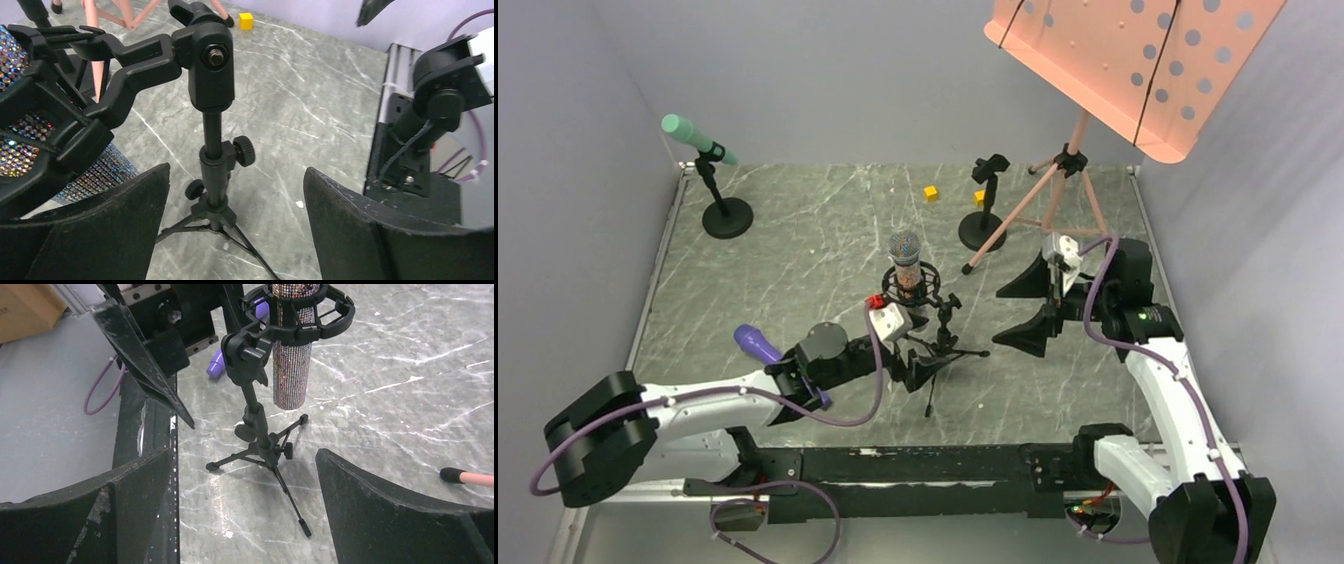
Q1. depth of the glittery microphone located at [291, 360]
Options: 12.9 centimetres | 23.1 centimetres
A1. 23.1 centimetres

Q2. How far is the small black tripod stand located at [262, 443] from the end effector fingertips?
Options: 13.6 centimetres | 6.9 centimetres
A2. 13.6 centimetres

Q3. What's the forward offset of the purple microphone located at [216, 365] from the fingertips along the tool axis?
Options: 46.6 centimetres | 31.7 centimetres
A3. 31.7 centimetres

